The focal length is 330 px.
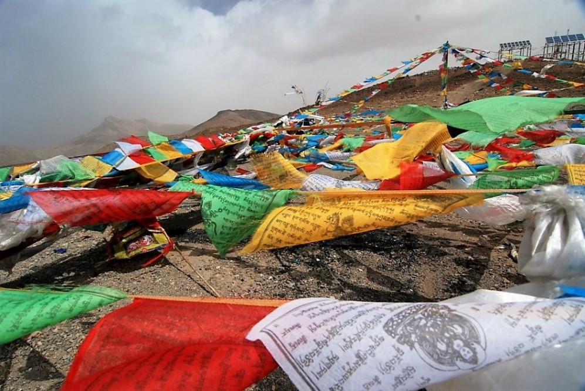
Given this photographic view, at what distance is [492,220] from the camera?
1985mm

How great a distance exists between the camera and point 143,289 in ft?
9.71

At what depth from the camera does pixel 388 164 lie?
8.75ft

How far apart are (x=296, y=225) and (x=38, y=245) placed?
118 inches

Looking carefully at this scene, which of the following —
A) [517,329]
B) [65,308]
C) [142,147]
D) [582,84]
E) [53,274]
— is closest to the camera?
[517,329]

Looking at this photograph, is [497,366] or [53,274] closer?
[497,366]

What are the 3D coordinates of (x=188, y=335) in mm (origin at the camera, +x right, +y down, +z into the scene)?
(-332, 444, 1043)

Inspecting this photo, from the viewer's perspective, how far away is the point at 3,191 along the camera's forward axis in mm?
3338

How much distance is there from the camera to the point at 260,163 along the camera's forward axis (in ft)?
11.0

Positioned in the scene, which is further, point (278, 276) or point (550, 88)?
point (550, 88)

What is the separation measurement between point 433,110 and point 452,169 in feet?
2.19

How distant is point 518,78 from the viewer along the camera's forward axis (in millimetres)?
17984

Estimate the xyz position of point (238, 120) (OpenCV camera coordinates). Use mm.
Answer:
(-4948, -6884, 30078)

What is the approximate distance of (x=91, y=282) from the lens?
126 inches

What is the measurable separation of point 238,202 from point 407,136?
1766 mm

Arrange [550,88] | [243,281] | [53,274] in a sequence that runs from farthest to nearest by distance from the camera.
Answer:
[550,88] > [53,274] > [243,281]

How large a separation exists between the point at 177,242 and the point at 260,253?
1.23 meters

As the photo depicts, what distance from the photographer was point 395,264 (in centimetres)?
291

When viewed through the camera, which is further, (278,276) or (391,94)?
(391,94)

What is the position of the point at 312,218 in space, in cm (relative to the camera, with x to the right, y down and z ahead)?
(10, 12, 164)

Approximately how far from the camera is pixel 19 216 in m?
2.61

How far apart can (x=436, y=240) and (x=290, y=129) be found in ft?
12.3

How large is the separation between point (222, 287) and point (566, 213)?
2.43m
